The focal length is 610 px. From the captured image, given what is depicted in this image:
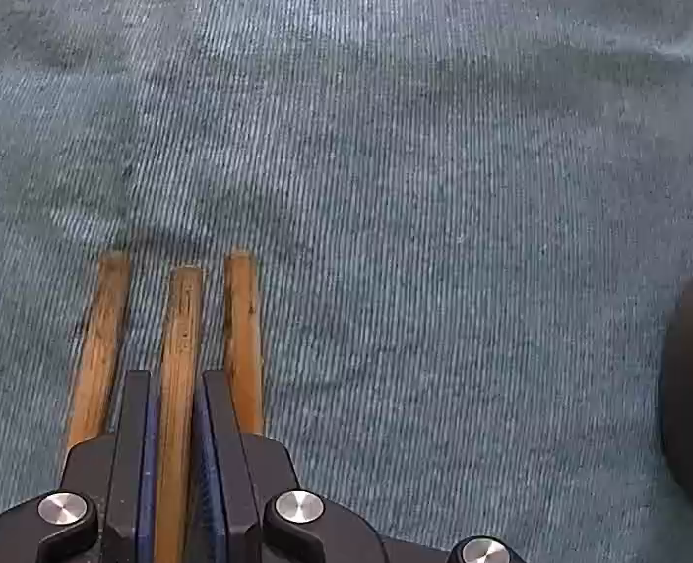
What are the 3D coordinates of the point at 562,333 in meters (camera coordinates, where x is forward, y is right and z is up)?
(0.140, 0.053, -0.013)

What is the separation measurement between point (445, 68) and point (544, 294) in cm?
6.3

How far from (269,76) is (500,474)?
0.111 meters

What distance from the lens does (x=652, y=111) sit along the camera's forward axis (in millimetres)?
160

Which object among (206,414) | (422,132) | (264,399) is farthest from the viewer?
(422,132)

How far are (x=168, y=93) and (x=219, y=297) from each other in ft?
0.179

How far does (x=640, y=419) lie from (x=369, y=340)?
75mm

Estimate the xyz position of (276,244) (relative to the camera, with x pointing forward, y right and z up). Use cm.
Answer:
(13.6, -1.6, 0.8)

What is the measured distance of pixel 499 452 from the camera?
131mm

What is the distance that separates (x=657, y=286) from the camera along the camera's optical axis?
14.7 cm

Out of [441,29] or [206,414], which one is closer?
[206,414]

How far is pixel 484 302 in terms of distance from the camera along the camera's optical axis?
0.456 feet

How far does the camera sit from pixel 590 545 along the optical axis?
0.423 feet

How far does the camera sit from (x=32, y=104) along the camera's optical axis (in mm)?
137

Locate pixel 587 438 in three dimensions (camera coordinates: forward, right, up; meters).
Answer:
(0.135, 0.060, -0.037)

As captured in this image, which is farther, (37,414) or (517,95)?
(517,95)

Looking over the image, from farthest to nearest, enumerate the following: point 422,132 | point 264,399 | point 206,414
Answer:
point 422,132 → point 264,399 → point 206,414

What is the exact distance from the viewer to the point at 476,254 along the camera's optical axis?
142 mm

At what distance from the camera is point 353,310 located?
0.135 metres

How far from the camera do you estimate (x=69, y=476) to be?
8.3cm

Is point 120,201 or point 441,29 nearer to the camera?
point 120,201

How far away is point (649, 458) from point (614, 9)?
0.428 feet

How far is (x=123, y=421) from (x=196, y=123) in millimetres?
77
